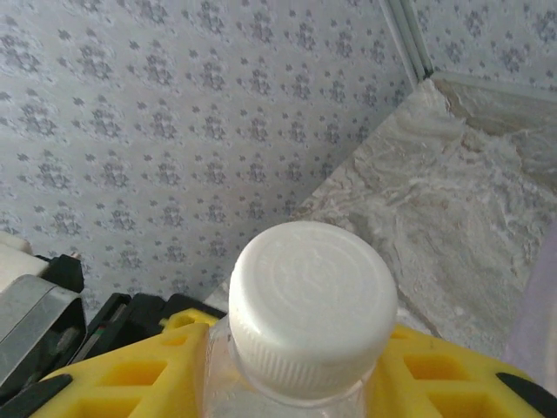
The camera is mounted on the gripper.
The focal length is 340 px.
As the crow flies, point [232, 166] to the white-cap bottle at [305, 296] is 60.9 centimeters.
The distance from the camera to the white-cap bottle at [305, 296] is 6.2 centimeters.
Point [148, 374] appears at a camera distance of 7.2 centimeters.
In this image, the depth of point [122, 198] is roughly 58.7 centimeters.
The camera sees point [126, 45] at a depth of 48.8 centimeters.
